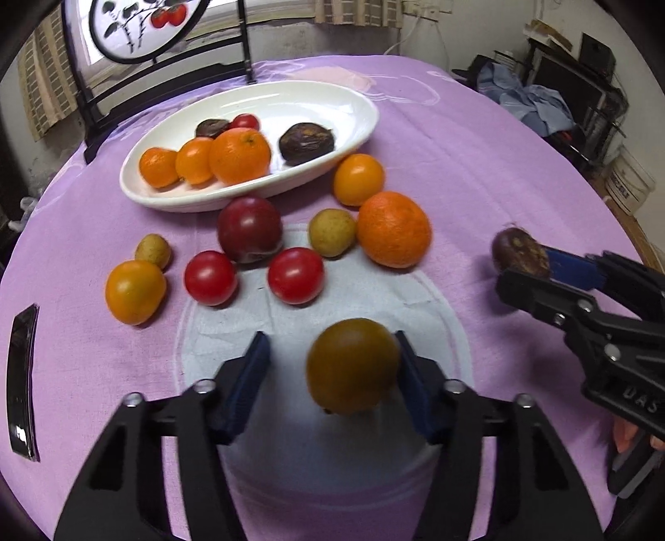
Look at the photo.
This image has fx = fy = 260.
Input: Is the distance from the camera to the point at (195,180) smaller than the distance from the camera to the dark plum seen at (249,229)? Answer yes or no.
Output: no
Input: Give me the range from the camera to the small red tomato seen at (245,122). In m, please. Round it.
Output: 0.20
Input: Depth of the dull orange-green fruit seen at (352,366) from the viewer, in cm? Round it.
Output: 9
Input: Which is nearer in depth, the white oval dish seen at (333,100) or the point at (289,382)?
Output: point at (289,382)
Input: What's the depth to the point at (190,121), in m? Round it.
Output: 0.24
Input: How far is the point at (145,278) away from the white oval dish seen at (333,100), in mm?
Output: 267
